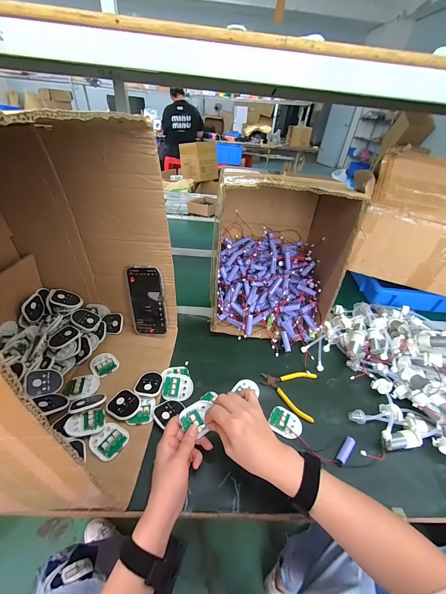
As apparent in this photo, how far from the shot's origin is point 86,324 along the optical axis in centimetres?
54.8

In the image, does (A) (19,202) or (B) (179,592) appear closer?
(A) (19,202)

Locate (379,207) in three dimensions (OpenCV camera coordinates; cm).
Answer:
(38.6, -22.0, 60.7)

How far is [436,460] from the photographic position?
1.363 feet

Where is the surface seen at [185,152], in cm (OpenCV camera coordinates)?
(-32.4, -126.6, 214.7)

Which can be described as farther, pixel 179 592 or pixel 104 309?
pixel 179 592

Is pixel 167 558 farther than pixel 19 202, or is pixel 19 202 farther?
pixel 19 202

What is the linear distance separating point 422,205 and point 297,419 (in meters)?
0.578

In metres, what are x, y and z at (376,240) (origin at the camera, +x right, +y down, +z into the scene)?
(0.404, -0.150, 0.649)

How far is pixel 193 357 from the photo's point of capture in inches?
21.95

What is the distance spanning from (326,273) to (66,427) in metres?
0.611

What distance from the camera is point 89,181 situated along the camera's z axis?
431 mm

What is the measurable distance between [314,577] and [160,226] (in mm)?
747

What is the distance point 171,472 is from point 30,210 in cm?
51.6

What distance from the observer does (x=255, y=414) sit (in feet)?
1.177

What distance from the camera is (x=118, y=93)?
0.919 metres

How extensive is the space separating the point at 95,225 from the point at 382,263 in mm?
711

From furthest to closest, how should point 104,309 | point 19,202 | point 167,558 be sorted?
point 104,309, point 19,202, point 167,558

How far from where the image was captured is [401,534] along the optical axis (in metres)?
0.277

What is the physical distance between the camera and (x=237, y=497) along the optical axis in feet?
1.197

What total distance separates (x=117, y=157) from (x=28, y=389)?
1.380ft

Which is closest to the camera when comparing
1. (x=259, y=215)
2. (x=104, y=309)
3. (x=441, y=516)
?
(x=441, y=516)

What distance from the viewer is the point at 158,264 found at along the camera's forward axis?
1.723ft
